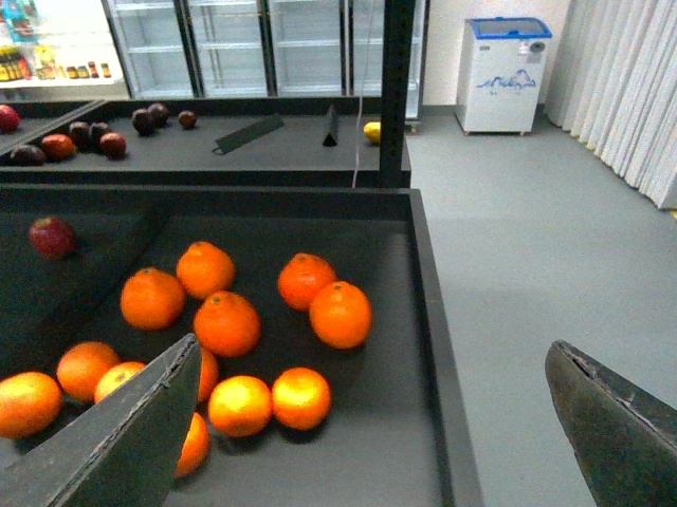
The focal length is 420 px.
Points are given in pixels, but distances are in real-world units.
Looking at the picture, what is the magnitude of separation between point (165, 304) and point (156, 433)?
620mm

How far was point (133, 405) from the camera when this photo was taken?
2.91 inches

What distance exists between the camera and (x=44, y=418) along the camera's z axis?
0.505 metres

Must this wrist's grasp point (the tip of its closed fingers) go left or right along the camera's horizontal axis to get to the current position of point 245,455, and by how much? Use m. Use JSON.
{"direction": "left", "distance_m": 0.117}

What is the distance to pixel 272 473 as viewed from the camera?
0.475 meters

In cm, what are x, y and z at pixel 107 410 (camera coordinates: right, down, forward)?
(-4.0, 2.6, 7.3)

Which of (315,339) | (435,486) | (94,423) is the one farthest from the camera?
(315,339)

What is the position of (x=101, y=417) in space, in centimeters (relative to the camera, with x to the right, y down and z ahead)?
(-4.1, 2.7, 7.1)

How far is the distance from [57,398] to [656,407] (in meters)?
0.589

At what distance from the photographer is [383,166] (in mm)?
920

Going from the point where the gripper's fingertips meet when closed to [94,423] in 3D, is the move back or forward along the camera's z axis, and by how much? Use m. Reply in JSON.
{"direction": "back", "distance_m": 0.030}

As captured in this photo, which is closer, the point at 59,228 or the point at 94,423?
the point at 94,423

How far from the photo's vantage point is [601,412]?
3.20 inches

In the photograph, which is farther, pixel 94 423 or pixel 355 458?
pixel 355 458

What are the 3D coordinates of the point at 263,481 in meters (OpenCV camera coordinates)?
(-0.084, 0.249, 0.468)

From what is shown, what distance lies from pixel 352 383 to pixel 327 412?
0.242 ft

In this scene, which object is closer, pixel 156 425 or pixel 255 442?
pixel 156 425

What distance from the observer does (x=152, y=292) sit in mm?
647

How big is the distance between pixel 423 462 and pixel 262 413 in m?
0.195

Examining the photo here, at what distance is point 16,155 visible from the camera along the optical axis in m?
1.111

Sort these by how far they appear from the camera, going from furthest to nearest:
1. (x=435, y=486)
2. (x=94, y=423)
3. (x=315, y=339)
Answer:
1. (x=315, y=339)
2. (x=435, y=486)
3. (x=94, y=423)

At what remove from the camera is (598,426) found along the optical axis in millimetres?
82

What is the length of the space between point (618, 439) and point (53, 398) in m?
0.613

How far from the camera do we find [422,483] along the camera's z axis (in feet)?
1.512

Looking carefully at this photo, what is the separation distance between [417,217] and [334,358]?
35.0 centimetres

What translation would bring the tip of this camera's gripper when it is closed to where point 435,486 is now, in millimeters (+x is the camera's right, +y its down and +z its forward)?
(97, 226, 355)

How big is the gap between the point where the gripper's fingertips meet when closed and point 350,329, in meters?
0.492
